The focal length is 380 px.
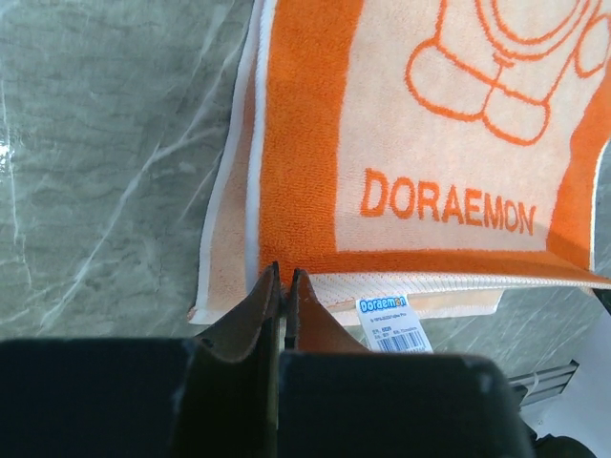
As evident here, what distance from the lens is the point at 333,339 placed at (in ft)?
0.26

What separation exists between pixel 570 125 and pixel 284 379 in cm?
37.7

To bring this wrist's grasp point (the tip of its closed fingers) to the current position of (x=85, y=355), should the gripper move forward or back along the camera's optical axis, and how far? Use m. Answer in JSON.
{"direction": "back", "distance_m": 0.116}

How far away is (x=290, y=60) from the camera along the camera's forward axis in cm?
18.5

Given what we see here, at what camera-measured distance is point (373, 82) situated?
0.21 metres

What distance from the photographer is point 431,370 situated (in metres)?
0.03

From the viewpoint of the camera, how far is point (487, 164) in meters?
0.28

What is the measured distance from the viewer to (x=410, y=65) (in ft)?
0.71

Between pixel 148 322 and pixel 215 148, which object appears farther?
pixel 148 322

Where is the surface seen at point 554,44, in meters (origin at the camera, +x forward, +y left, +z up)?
(0.270, -0.183, 0.137)

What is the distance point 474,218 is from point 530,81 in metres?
0.11

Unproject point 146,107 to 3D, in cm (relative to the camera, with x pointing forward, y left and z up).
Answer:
(17.2, 7.3, 5.7)

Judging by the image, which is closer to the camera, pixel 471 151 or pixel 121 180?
pixel 121 180

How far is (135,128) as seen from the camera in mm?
173

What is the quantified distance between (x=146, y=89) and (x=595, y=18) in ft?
1.07

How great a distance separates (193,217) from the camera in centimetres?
20.5

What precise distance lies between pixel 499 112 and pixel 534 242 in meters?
0.13

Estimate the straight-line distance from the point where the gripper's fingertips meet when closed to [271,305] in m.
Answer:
0.05

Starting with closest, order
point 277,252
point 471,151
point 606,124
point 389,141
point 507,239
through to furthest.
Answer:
point 277,252, point 389,141, point 471,151, point 507,239, point 606,124

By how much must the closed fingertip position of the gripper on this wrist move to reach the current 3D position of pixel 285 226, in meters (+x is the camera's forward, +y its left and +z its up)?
(0.056, 0.004, 0.020)

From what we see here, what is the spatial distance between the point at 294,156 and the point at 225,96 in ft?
0.15

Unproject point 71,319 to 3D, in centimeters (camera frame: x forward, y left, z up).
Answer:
(19.8, 12.4, -4.7)

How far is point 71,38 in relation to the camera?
0.487ft

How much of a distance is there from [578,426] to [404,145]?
0.77 m

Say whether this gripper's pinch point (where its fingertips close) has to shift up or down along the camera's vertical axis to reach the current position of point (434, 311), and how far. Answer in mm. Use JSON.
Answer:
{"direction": "down", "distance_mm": 58}

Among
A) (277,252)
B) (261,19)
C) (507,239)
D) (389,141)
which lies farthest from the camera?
(507,239)

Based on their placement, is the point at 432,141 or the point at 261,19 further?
the point at 432,141
